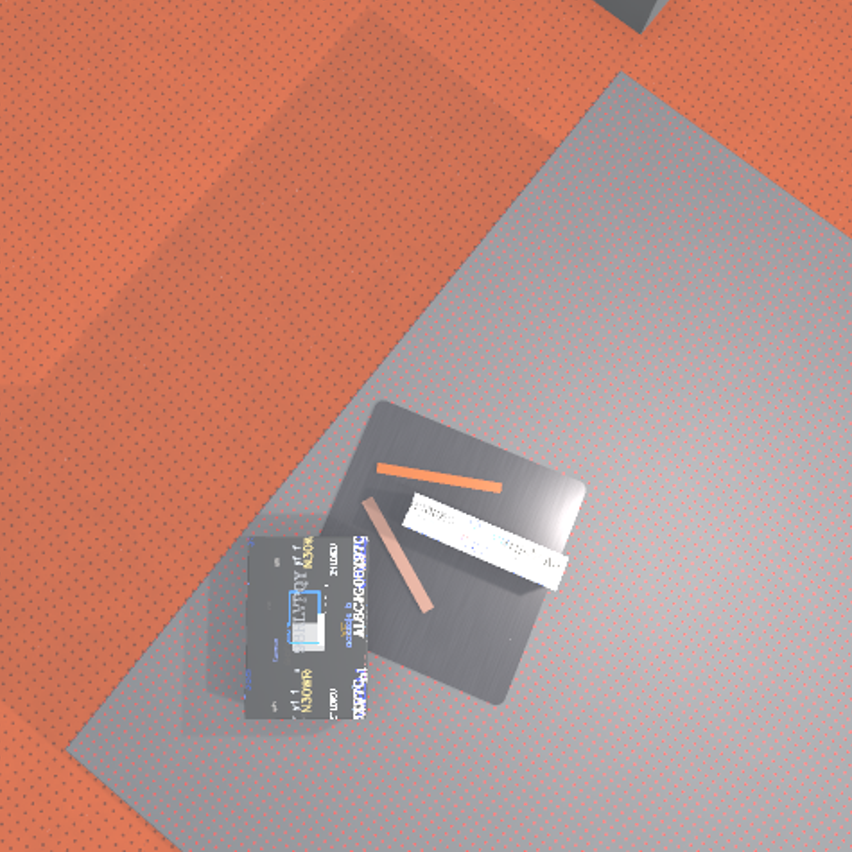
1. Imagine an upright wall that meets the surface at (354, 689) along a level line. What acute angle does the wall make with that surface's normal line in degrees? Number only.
0
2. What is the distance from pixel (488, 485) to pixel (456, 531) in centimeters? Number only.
10.3
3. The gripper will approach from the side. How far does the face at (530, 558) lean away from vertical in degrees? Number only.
90
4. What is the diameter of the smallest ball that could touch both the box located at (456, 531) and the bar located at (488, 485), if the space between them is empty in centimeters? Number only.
2.1
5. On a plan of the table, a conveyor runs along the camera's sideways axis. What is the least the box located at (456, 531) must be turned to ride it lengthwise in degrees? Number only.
23
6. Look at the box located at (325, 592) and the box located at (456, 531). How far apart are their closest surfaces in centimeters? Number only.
4.8
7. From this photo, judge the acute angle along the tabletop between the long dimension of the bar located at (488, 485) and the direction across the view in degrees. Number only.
9
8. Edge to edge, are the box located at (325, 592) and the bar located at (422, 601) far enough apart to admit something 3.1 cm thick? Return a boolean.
False
